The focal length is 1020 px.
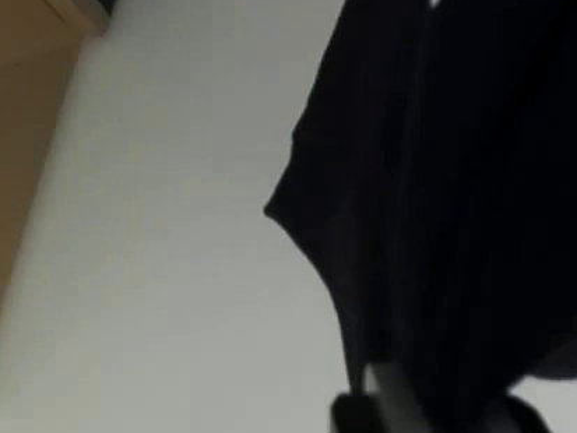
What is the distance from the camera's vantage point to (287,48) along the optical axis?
1.282 meters

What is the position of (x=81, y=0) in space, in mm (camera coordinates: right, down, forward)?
(-272, -280, 1366)

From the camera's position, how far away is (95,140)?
1354 millimetres

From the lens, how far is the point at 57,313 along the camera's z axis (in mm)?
1246

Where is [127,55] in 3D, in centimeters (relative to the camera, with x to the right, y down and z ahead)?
(-21.7, -21.5, 139.7)

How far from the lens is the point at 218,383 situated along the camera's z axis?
1109 mm

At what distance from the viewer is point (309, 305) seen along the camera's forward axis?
110.6cm

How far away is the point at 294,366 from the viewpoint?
3.543 ft

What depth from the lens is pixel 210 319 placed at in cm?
115.2

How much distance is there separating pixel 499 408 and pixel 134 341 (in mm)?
1056

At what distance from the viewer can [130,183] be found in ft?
4.244

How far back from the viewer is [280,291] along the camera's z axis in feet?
3.702

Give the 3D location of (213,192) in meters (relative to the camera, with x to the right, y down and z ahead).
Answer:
(-0.091, -0.028, 1.231)
